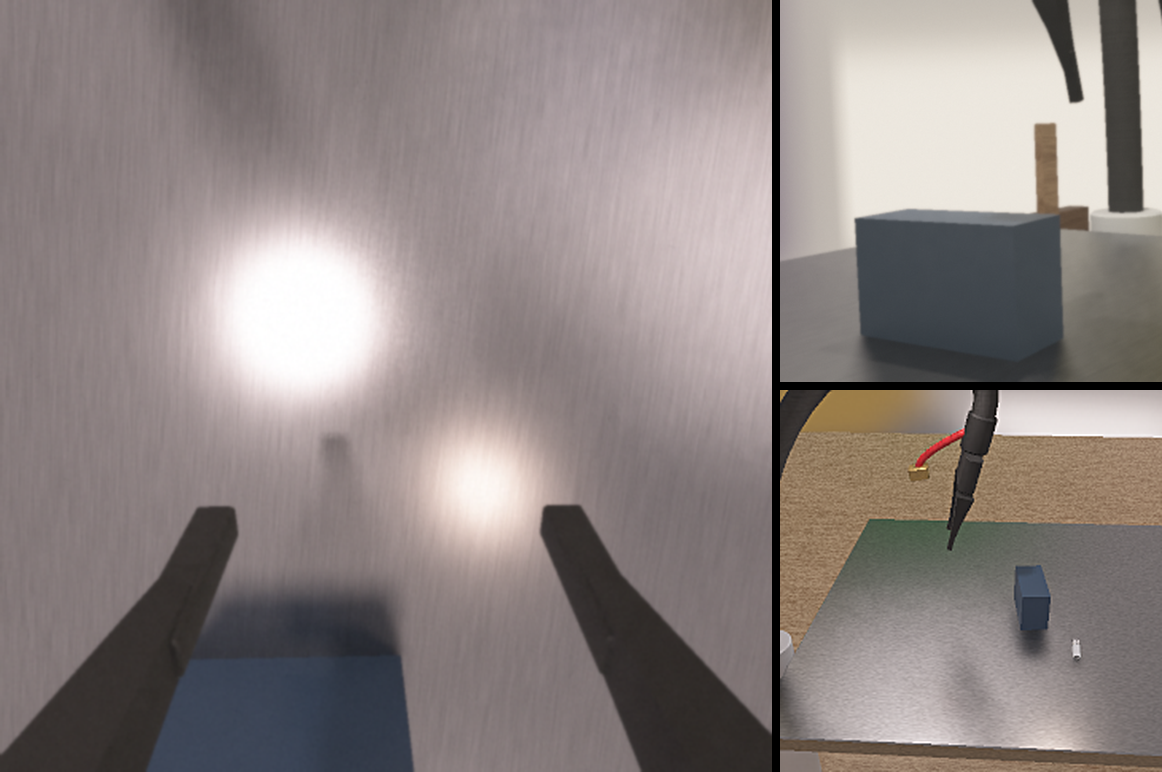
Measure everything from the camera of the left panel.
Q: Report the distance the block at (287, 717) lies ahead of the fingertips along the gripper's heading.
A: About 66 mm, forward only.
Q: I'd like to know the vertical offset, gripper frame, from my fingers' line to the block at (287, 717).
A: Offset is 162 mm down.
